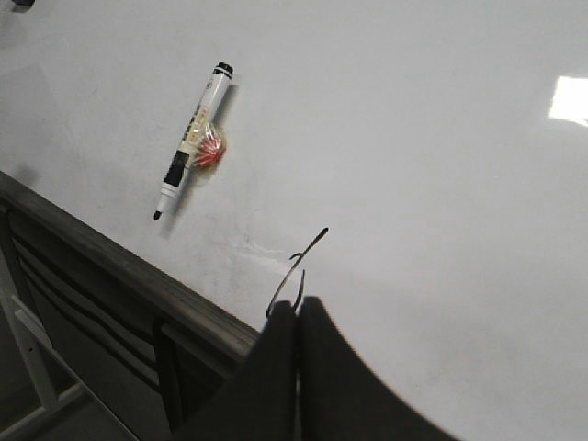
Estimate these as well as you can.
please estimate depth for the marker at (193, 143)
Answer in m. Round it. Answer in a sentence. The marker at (193, 143) lies at roughly 0.36 meters from the camera.
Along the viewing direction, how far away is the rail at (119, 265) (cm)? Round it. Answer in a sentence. The rail at (119, 265) lies at roughly 39 centimeters from the camera.
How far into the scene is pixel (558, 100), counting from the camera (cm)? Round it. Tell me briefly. The z-distance from the camera to pixel (558, 100) is 26 centimeters.
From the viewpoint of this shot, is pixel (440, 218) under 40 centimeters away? Yes
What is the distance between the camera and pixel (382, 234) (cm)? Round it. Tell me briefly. Measured from the camera, pixel (382, 234) is 28 centimeters away.
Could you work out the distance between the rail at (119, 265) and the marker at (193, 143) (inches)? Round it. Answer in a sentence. The direct distance between the rail at (119, 265) and the marker at (193, 143) works out to 5 inches.
